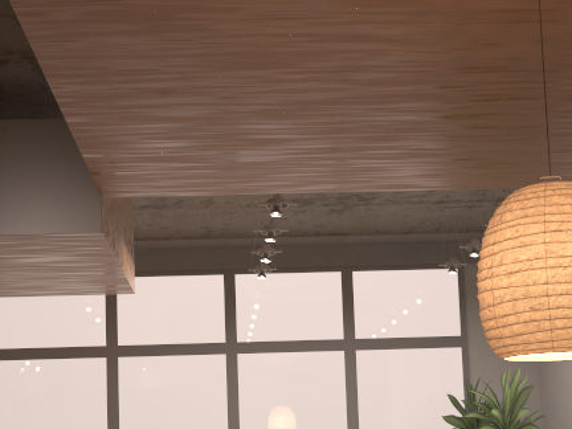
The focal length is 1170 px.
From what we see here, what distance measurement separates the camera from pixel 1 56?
17.9 feet

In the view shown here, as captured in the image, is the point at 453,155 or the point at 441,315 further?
the point at 441,315

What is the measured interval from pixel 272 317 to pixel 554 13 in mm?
6752

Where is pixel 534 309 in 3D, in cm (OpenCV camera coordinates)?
(61, 23, 286)

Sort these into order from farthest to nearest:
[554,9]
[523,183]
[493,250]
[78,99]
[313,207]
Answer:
[313,207] > [523,183] > [78,99] > [554,9] > [493,250]

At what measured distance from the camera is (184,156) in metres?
4.98

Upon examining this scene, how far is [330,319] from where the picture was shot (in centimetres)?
1006

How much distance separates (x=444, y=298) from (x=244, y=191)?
484 centimetres

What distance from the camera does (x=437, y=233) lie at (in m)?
10.3

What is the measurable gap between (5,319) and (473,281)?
4.05m

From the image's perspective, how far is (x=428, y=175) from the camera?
5.47 m

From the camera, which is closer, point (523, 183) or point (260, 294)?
point (523, 183)

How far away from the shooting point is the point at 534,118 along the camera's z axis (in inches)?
181

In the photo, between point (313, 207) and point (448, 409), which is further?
point (448, 409)

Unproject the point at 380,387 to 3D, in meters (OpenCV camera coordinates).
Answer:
(0.81, 1.49, 9.97)

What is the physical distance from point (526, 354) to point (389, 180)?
268cm

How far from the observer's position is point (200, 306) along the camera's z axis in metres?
10.0

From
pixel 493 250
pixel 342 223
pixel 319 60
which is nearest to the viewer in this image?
pixel 493 250

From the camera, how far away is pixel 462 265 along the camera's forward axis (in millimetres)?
10211

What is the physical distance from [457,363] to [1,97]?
530 centimetres

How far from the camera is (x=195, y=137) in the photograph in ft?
15.4

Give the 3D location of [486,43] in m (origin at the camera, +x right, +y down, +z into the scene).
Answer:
(0.63, -0.53, 3.74)

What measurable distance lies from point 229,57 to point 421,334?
6.62 meters
